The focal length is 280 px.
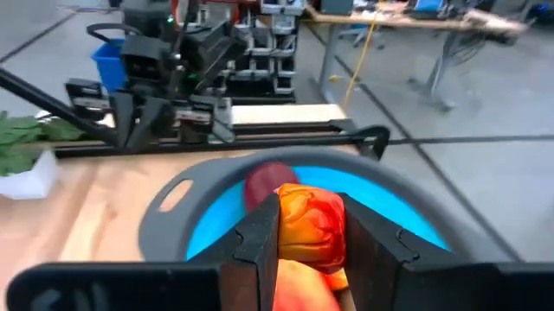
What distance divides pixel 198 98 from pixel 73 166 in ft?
1.087

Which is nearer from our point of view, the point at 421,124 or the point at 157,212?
the point at 157,212

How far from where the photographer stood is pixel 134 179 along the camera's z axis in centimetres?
51.6

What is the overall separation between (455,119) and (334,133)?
8.072 ft

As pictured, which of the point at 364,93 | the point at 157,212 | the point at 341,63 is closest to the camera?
the point at 157,212

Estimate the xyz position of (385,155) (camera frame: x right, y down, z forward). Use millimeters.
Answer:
(797, -16, 2071)

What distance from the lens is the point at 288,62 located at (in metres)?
2.227

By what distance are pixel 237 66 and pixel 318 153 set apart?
2085 millimetres

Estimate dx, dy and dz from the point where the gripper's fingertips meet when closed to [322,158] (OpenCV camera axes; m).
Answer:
(0.029, -0.017, 0.140)

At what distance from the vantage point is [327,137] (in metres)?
0.653

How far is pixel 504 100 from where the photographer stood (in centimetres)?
299.0

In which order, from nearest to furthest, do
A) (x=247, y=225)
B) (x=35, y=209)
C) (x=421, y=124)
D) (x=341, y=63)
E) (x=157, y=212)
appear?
1. (x=247, y=225)
2. (x=157, y=212)
3. (x=35, y=209)
4. (x=421, y=124)
5. (x=341, y=63)

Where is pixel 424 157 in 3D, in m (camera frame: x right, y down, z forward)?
(1.097, 0.003, 2.084)

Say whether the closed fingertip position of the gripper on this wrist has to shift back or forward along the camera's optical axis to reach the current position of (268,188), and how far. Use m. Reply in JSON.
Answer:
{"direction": "forward", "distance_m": 0.098}

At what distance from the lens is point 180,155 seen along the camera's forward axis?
58.0 centimetres

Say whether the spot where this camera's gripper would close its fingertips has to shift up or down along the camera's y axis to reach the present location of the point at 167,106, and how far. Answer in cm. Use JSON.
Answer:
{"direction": "up", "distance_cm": 8.4}

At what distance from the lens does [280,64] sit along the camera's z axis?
222.4 centimetres

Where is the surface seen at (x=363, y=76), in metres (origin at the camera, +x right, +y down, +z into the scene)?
(0.975, -0.921, 3.172)

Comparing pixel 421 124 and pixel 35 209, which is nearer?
pixel 35 209

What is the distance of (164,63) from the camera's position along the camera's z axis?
35.1 cm

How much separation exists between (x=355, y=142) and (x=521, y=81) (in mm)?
4141

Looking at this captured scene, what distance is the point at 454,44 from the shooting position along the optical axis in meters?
2.513

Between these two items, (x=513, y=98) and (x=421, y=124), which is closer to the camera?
(x=421, y=124)

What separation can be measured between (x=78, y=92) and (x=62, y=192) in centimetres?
22.5

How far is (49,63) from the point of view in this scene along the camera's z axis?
100.55 inches

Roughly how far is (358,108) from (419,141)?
2.008 ft

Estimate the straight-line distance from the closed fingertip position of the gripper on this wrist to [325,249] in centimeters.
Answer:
2.4
